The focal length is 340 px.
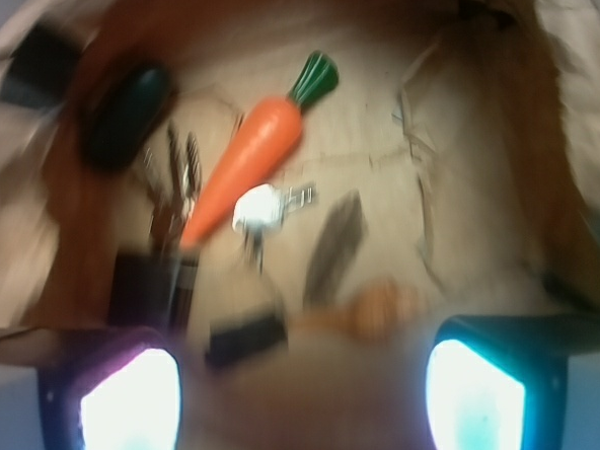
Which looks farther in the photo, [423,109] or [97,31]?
[423,109]

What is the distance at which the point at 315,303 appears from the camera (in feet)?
0.68

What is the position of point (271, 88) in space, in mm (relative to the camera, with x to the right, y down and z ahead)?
(-18, -85, 207)

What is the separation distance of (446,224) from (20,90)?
0.22 meters

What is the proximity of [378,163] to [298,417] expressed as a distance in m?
0.17

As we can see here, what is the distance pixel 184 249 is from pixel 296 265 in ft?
0.23

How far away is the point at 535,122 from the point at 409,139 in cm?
7.1

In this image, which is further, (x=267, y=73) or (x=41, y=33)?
(x=267, y=73)

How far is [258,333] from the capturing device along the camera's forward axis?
0.21 m

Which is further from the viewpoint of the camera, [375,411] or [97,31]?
[375,411]

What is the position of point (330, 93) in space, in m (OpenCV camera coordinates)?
(0.019, -0.081, 0.206)

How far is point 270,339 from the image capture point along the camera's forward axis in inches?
8.23

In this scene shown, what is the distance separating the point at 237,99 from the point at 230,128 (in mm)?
18

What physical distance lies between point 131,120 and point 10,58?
7.8 cm

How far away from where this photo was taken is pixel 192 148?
0.684 ft

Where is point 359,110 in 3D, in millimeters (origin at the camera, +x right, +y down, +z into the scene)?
(36, -70, 206)

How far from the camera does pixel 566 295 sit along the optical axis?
6.61 inches

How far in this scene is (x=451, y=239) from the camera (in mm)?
202

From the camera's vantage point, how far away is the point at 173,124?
0.21m

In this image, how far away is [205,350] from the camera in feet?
0.70

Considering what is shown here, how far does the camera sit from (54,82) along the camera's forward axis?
4.87 inches
